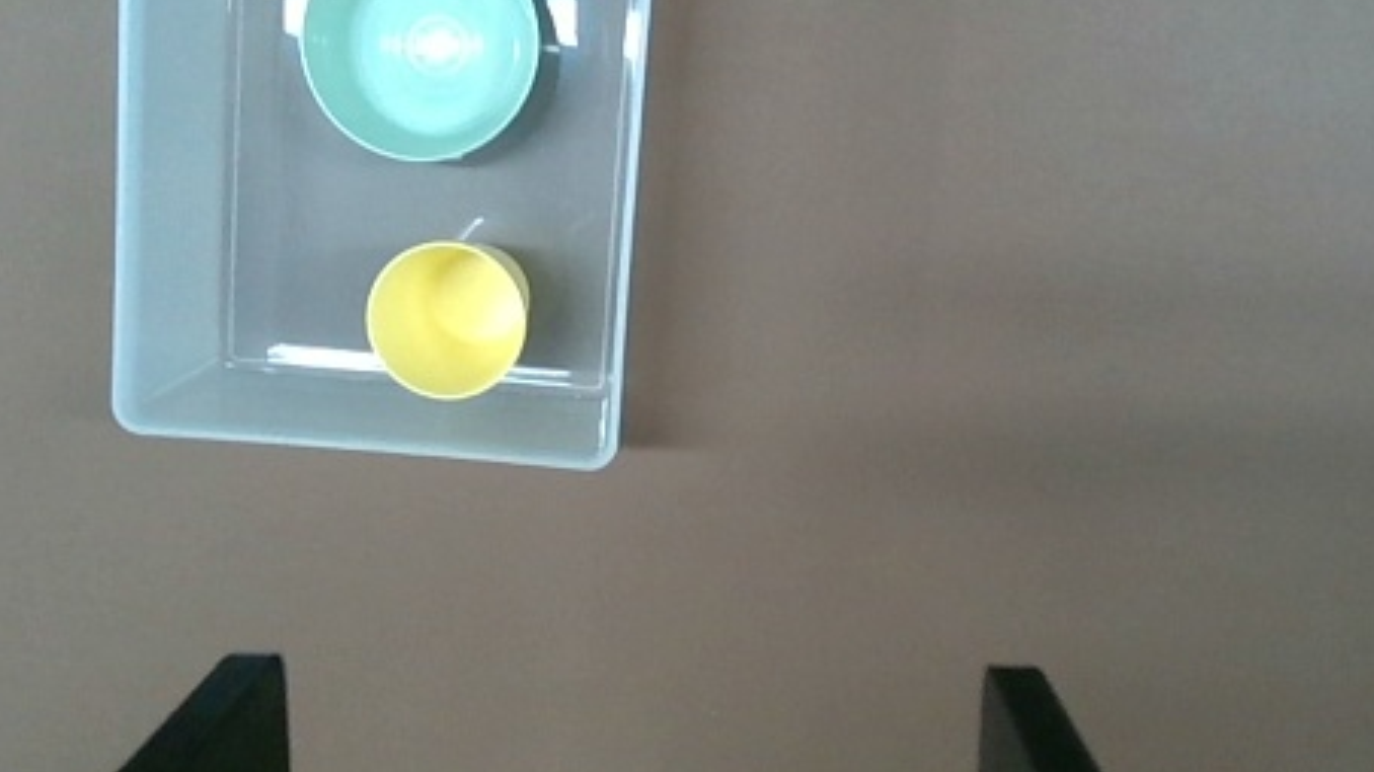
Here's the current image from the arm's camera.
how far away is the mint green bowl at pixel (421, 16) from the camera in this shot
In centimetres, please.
Maybe 63.1 centimetres.
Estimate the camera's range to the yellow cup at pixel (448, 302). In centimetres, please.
The depth is 61.2 centimetres.
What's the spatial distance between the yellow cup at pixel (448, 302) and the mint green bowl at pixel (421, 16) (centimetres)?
~15.5 centimetres
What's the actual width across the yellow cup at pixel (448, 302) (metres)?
It measures about 0.075 metres.
